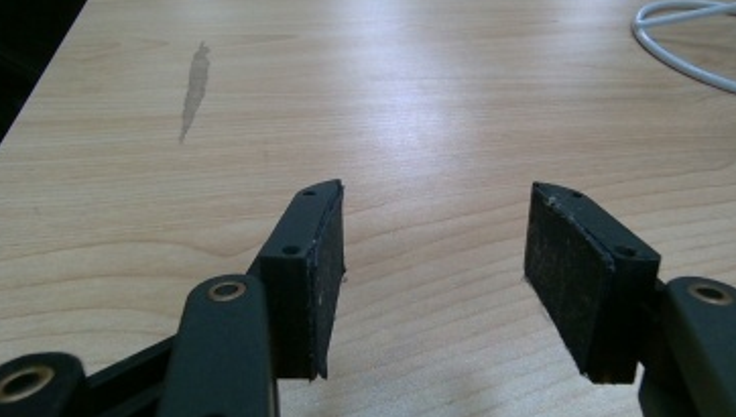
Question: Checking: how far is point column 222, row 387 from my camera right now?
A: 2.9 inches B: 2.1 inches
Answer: B

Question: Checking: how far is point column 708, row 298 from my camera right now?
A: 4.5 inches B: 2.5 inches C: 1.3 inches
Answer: B

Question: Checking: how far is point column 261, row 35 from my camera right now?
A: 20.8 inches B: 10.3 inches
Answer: B

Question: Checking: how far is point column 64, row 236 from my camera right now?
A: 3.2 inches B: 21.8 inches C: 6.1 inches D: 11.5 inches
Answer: C

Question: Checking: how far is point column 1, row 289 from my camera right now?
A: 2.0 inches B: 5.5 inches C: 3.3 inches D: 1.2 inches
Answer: B

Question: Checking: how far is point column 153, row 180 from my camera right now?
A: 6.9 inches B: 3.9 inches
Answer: A

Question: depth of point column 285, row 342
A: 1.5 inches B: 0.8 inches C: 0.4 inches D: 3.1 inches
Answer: D

